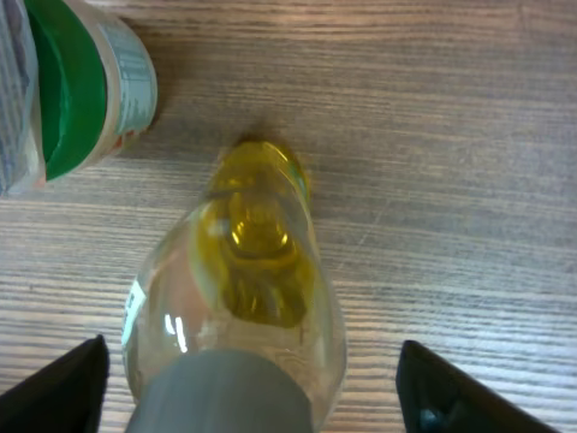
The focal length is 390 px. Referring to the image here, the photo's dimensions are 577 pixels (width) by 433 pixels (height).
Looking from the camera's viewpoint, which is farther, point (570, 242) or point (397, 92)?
point (570, 242)

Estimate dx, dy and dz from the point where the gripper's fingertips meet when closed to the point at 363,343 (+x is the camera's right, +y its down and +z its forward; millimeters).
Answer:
(51, 37, 131)

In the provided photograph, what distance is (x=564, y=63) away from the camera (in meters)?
0.18

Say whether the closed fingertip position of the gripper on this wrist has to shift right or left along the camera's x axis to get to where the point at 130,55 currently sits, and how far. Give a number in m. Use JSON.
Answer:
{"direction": "left", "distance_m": 0.051}

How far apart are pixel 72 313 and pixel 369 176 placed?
185mm

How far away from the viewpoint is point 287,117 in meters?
0.18

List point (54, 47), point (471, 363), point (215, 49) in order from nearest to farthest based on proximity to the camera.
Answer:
1. point (54, 47)
2. point (215, 49)
3. point (471, 363)

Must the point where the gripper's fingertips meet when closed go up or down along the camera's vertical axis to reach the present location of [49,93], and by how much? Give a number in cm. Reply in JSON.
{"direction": "up", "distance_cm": 6.7}

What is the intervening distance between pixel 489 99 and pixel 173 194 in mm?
155

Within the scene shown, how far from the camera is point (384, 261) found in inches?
8.24

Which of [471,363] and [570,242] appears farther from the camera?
[471,363]

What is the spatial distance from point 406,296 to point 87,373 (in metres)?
0.17

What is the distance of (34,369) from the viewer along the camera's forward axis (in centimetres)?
23.3

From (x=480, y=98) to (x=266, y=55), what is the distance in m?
0.10

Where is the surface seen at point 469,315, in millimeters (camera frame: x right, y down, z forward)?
(97, 54, 220)

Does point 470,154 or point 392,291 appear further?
point 392,291

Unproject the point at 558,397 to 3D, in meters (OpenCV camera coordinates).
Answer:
(0.153, 0.104, 0.237)

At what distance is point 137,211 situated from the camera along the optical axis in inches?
7.83

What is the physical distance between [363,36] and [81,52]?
4.66 inches

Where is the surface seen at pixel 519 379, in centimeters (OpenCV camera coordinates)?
(13.1, 9.3, 23.3)

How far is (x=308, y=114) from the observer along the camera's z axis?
0.18 metres

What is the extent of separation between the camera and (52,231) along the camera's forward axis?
0.20 m

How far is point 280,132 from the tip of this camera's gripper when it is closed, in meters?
0.12

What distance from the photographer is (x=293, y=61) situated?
6.96 inches

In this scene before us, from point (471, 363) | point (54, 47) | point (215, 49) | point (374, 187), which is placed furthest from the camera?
point (471, 363)

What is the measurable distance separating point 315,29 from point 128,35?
8.0cm

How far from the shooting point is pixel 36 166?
98 mm
